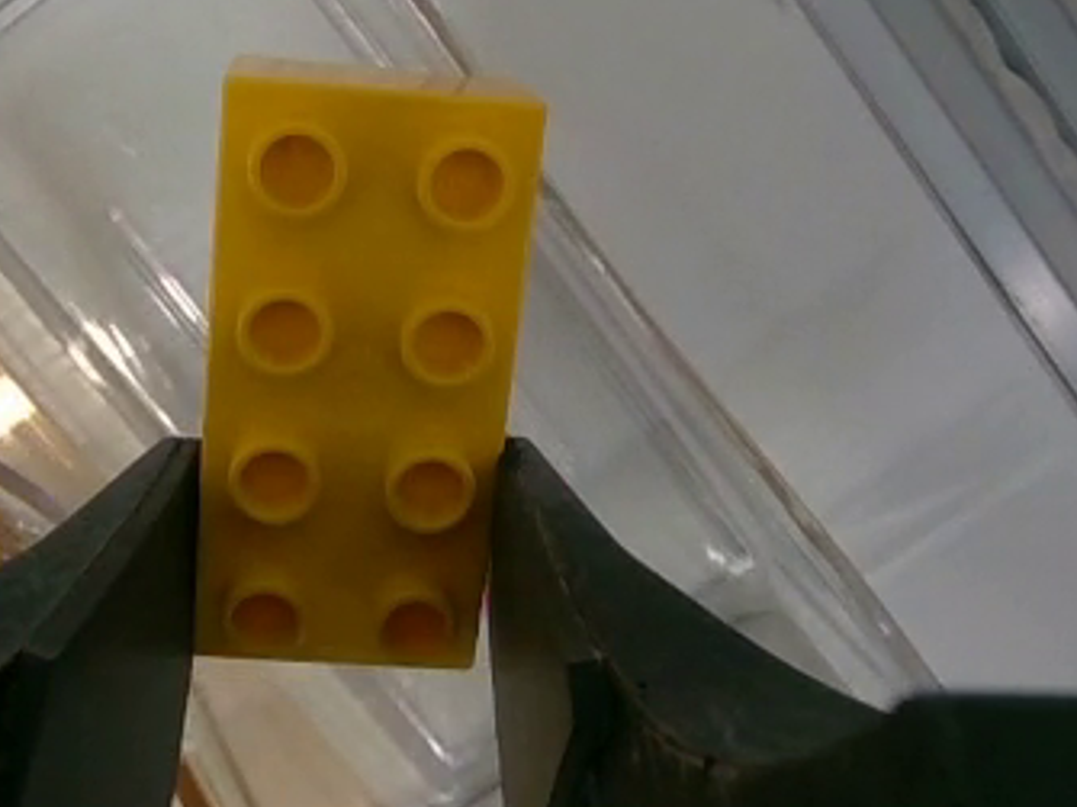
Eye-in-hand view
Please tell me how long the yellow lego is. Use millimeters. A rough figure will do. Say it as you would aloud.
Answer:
Sixty-three millimetres.
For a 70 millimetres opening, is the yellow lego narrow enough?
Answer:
Yes.
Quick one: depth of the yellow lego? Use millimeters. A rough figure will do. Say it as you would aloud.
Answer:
One hundred twenty-four millimetres.
